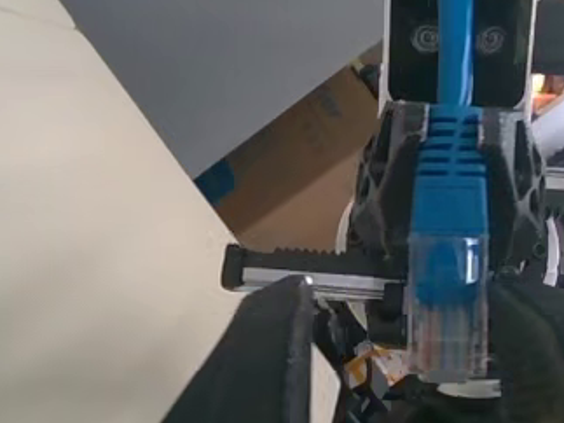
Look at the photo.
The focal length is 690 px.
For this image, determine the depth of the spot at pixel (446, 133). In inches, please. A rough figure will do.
approx. 5 in
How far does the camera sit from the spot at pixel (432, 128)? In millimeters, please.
approx. 119 mm
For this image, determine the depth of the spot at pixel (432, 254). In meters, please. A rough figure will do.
approx. 0.10 m
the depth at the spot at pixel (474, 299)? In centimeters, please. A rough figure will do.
approx. 10 cm
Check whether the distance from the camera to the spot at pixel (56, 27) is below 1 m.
yes
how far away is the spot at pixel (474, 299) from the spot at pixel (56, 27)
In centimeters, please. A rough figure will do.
approx. 59 cm
